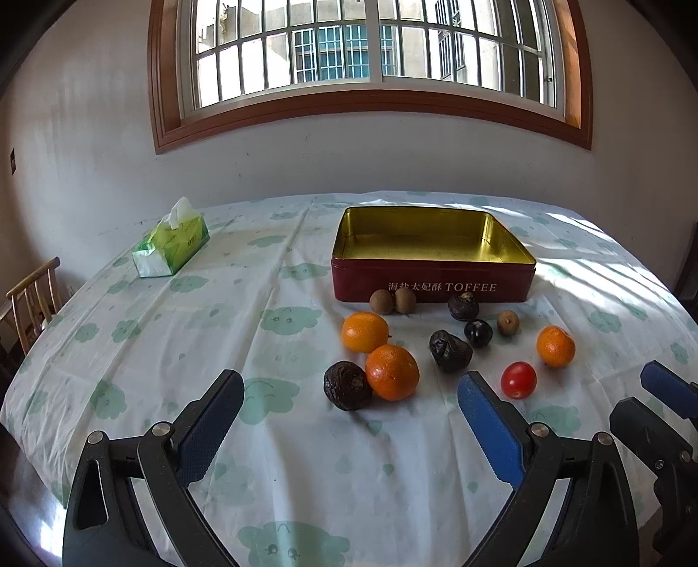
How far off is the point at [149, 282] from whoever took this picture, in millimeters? Approximately 357 millimeters.
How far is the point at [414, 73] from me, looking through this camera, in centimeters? The depth is 69.1 centimeters.
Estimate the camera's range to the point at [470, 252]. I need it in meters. Its depth is about 0.372 meters.
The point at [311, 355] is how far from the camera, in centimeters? The depth is 23.2 centimeters.
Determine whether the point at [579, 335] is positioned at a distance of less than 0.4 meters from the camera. Yes.
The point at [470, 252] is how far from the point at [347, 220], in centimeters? About 19.3 centimeters.
